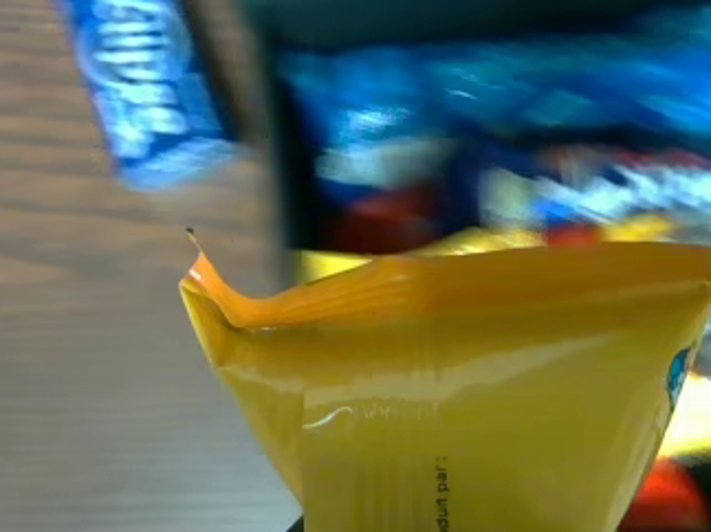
Q1. Say the depth of point (x=551, y=401). I need it in inches. Roughly is fine. Leave out the unit.
A1. 3

Q2. I'd like the distance from the camera to point (x=632, y=440). I need it in inches. Roughly is fine. Leave out the unit.
A2. 3

Q3. How far back from the lens is point (x=388, y=429)? I need it in inches. Roughly is fine. Leave out the unit.
A3. 3

Q4. Find the depth of point (x=395, y=471). I need it in inches. Roughly is fine. Leave out the unit.
A4. 3

